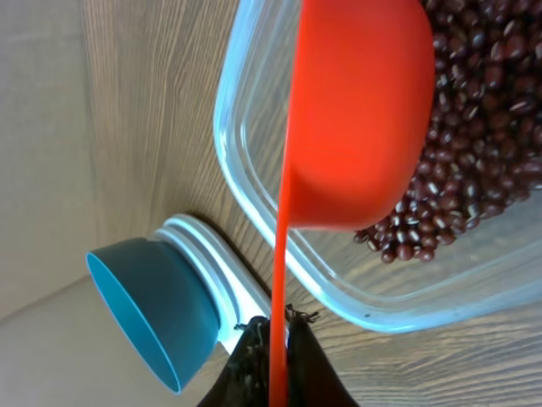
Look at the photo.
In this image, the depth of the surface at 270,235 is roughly 16.3 cm.
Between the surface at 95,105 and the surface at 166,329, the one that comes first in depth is the surface at 166,329.
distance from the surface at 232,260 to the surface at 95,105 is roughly 29.0 cm
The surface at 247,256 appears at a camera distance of 35.1 cm.
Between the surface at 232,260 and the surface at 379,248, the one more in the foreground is the surface at 379,248.
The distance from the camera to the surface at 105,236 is 78.3 cm.
